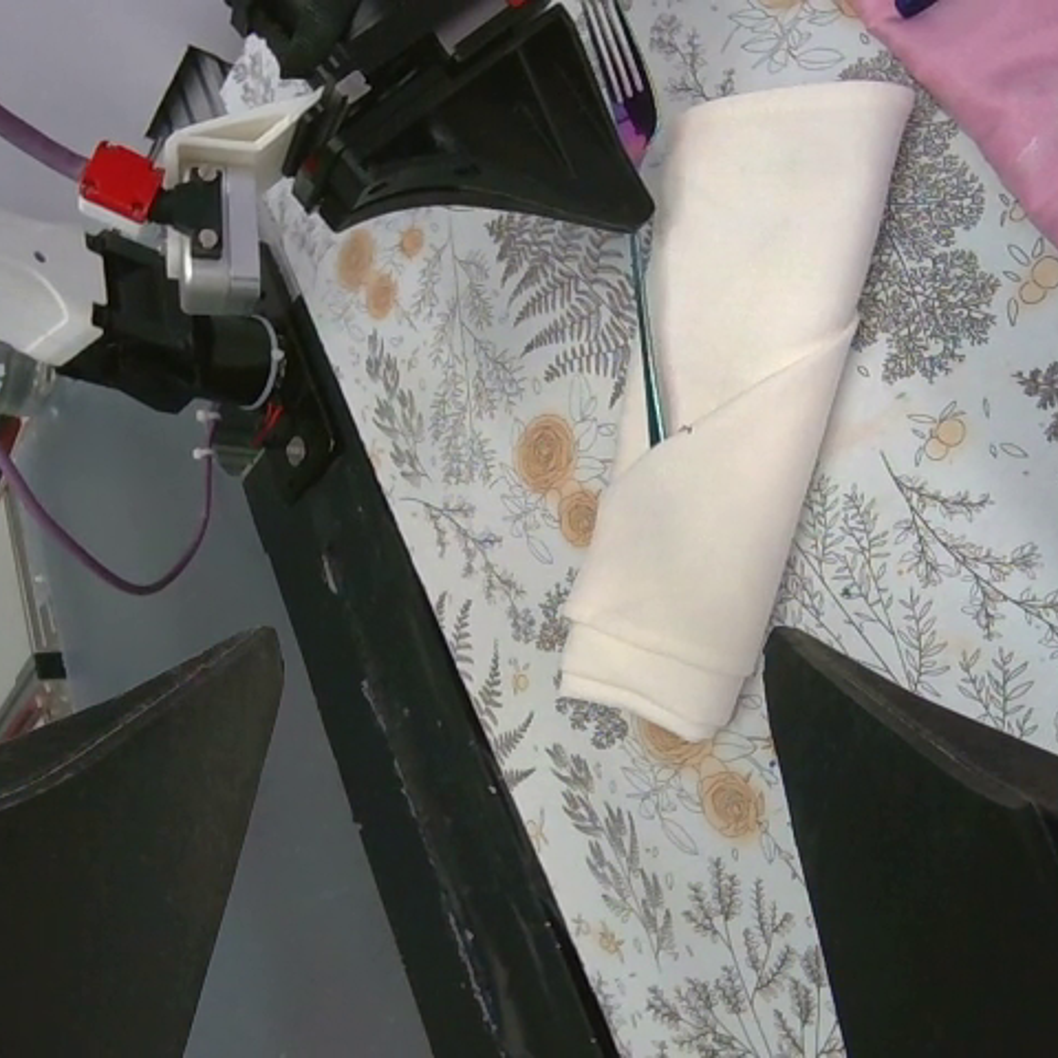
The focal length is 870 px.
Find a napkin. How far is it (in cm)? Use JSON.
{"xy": [774, 175], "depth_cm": 31.8}
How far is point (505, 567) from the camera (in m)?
0.452
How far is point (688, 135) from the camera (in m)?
0.341
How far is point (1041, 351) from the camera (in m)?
0.289
